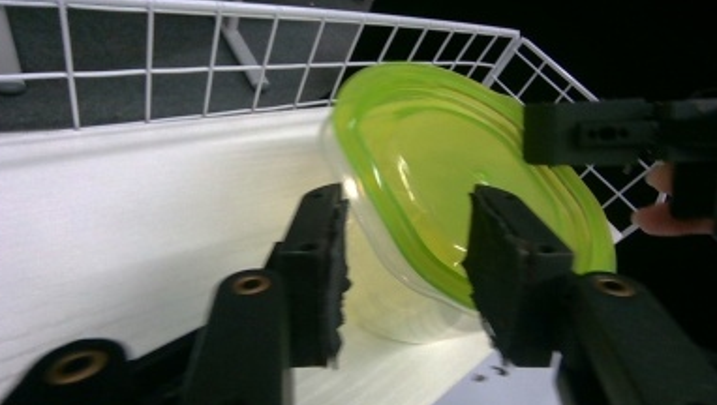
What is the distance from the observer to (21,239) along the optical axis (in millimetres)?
126

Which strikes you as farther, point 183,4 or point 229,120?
point 229,120

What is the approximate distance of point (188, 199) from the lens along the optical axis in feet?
0.520

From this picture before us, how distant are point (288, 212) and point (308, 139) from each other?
0.052 m

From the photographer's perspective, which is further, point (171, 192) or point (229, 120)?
point (229, 120)

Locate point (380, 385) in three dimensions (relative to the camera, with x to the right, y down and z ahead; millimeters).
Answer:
(8, 63, 140)

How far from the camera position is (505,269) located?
0.082 metres

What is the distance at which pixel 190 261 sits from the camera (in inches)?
5.61

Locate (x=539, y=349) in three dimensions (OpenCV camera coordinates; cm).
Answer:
(3.6, 2.9, 8.0)

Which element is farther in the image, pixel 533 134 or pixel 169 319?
pixel 533 134

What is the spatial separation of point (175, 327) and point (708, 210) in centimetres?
19.9

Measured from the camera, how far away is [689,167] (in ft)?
0.499

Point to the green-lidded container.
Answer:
(460, 182)

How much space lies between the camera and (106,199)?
14.5 centimetres

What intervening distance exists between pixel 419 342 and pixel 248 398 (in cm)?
11.8

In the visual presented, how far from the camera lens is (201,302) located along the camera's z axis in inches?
5.31

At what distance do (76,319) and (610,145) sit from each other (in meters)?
0.186

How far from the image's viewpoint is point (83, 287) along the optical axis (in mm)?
123
